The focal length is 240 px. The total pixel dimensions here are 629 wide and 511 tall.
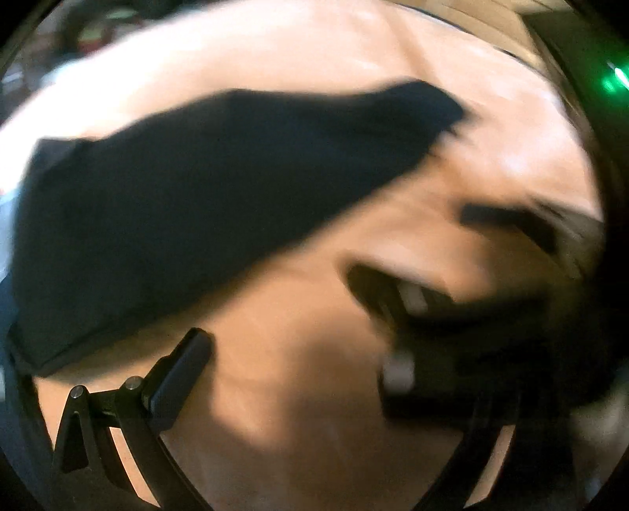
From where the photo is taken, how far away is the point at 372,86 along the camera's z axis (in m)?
0.217

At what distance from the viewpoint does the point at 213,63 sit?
218mm

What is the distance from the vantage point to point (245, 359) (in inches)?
4.23

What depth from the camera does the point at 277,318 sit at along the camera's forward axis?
11.5 centimetres

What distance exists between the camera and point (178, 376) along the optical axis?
8.0 cm

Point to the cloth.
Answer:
(295, 412)

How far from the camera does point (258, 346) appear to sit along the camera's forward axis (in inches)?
4.33

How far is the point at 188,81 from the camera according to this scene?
20.2 centimetres

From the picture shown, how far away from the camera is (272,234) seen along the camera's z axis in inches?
5.34
